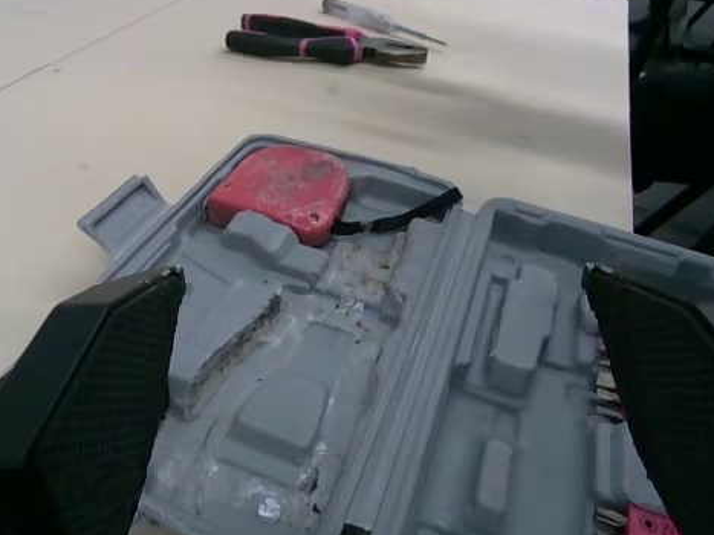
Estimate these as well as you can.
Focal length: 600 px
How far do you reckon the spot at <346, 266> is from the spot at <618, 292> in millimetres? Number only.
182
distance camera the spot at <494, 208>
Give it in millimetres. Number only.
292
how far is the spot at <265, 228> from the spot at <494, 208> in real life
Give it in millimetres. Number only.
111
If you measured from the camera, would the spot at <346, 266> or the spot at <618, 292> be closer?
spot at <618, 292>
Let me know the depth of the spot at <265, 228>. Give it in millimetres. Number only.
265
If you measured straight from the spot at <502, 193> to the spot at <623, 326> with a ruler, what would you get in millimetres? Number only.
260
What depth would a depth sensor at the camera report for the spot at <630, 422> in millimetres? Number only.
89
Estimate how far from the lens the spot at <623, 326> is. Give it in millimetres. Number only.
90
